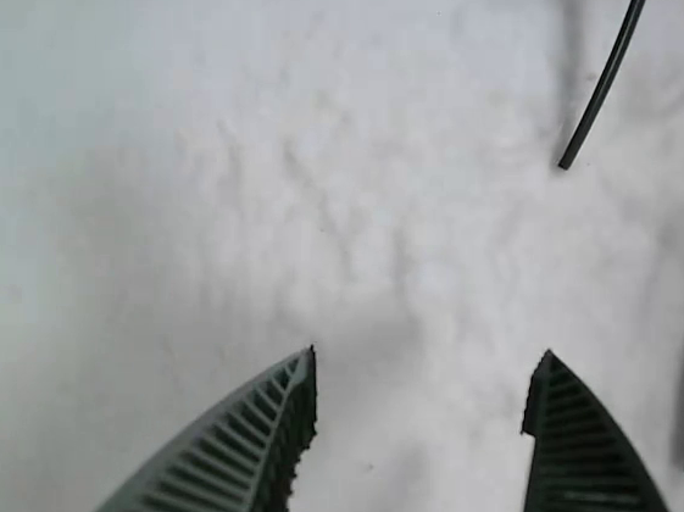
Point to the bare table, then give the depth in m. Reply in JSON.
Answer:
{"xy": [203, 155], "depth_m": 0.171}

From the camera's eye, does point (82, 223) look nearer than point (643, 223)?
No

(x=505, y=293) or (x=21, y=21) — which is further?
(x=21, y=21)

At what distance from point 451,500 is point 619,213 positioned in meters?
0.088

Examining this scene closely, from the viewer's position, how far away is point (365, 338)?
0.156 metres

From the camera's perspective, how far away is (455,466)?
0.484ft

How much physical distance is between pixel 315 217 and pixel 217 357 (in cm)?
5.0

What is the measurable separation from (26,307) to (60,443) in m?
0.043

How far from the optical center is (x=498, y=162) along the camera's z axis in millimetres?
157

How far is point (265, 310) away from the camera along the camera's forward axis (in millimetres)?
161

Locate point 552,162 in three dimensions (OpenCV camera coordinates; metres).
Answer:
(0.058, -0.026, 0.155)

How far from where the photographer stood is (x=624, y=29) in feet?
0.474

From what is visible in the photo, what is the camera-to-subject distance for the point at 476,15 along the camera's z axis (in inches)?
6.45

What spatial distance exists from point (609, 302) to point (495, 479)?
0.181 feet

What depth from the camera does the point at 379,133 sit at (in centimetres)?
16.4

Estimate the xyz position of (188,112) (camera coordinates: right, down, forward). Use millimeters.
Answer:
(-48, -45, 174)

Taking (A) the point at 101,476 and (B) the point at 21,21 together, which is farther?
(B) the point at 21,21

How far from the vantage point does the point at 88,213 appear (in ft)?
0.572
